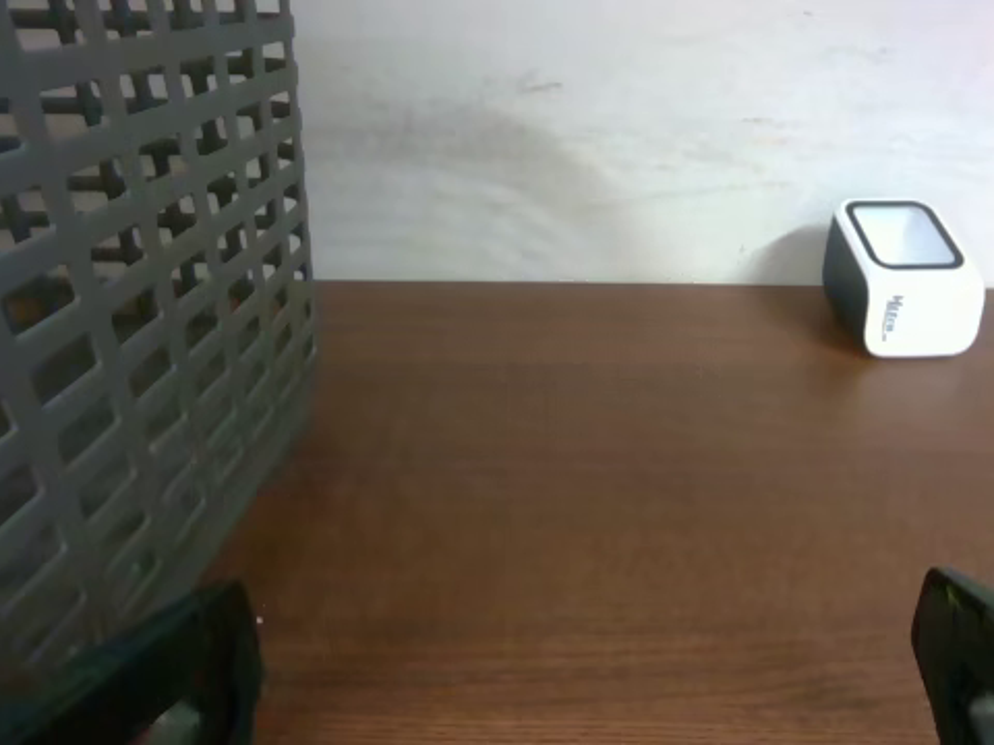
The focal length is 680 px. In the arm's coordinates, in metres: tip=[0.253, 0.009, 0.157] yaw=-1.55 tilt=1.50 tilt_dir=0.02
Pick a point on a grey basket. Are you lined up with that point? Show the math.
Grey basket: at (121, 330)
Spot straight below the gripper: below the picture
Offset right in the picture ≈ -0.162 m
Offset up in the picture ≈ 0.140 m
Picture right, in the arm's axes = (cos(yaw), sin(yaw)) = (cos(-1.55), sin(-1.55)) = (0.021, -1.000)
Picture up, in the arm's axes = (-sin(yaw), cos(yaw)) = (1.000, 0.021)
Move = offset right × picture right + offset up × picture up = -0.162 × (0.021, -1.000) + 0.140 × (1.000, 0.021) = (0.137, 0.165) m
New position = tip + move = (0.253, 0.009) + (0.137, 0.165) = (0.390, 0.174) m
Length of the move = √(0.137² + 0.165²) = 0.214 m
Lined up (within 0.02 m)? 0.214 ≥ 0.02, so no
